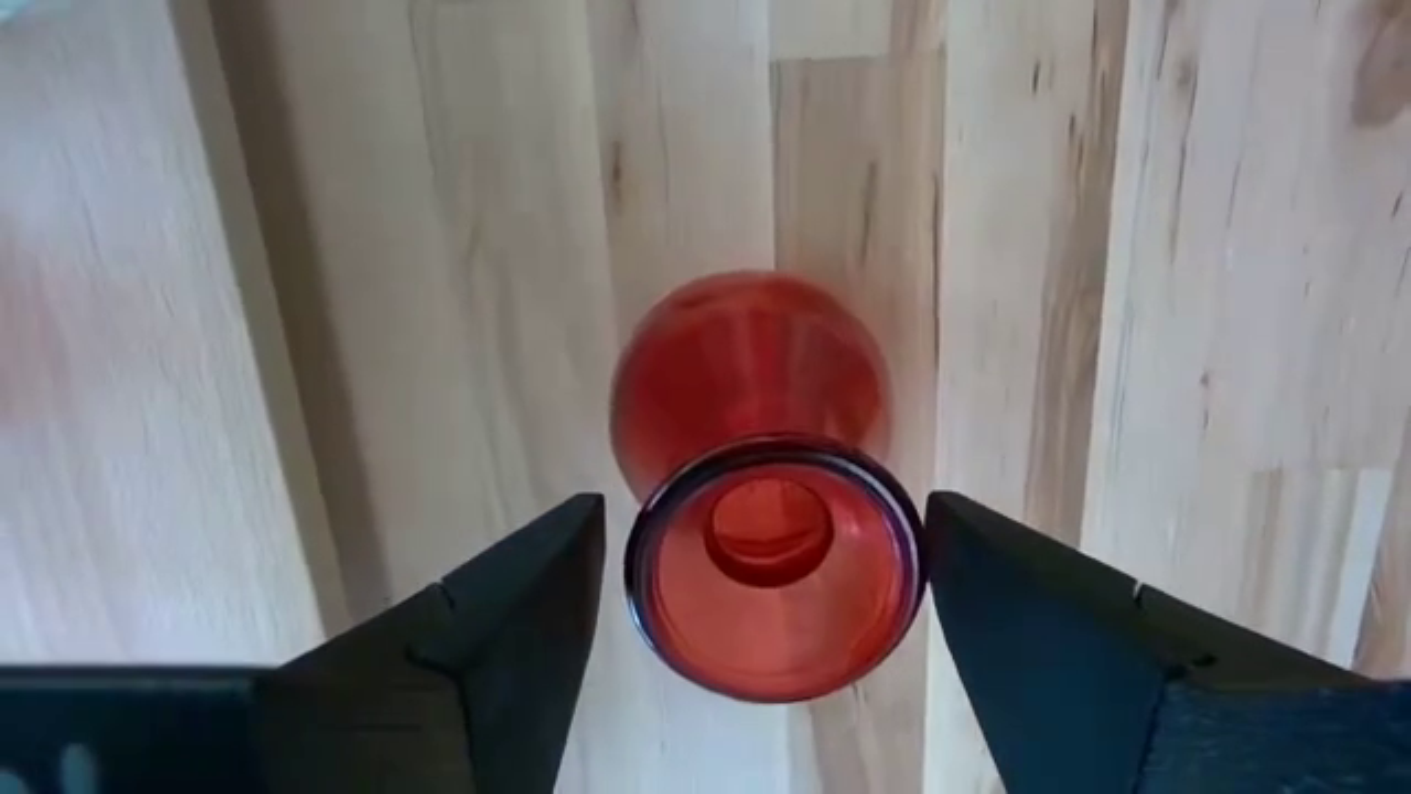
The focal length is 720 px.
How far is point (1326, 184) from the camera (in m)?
0.183
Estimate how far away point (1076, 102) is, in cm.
17.8
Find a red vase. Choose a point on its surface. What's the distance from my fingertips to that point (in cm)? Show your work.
Where the fingertips would meet: pixel (776, 528), depth ≈ 11.0 cm
Red vase: pixel (777, 583), depth ≈ 11.2 cm
Ahead = object depth − fingertip depth = 11.2 − 11.0 = 0.2 cm
Right of the fingertips ≈ 0.0 cm
Down from the fingertips ≈ 0.9 cm
Straight-line distance = √(ahead² + right² + down²) = √(0.2² + 0.0² + 0.9²) = 0.9 cm
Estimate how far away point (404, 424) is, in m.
0.203
